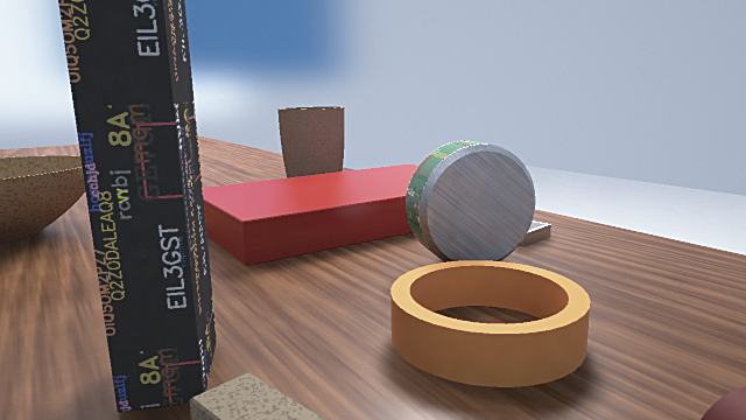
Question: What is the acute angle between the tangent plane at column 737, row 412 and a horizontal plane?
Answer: Roughly 34 deg

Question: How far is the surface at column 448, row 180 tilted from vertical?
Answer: Roughly 0 deg

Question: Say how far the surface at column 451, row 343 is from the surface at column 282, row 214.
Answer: Roughly 20 centimeters

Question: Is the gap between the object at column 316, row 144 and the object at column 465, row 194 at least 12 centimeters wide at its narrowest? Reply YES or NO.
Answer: YES

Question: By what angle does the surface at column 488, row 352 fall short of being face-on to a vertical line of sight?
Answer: Roughly 90 deg

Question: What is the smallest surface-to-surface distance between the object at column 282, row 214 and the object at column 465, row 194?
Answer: Roughly 6 centimeters

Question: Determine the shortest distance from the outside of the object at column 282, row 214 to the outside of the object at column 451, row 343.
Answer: Roughly 13 centimeters

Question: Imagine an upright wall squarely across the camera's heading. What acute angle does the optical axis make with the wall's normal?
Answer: Roughly 13 deg

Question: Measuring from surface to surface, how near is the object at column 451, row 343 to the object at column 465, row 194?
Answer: Roughly 4 centimeters

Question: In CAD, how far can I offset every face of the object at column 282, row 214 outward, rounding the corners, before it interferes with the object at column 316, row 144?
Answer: Roughly 3 centimeters

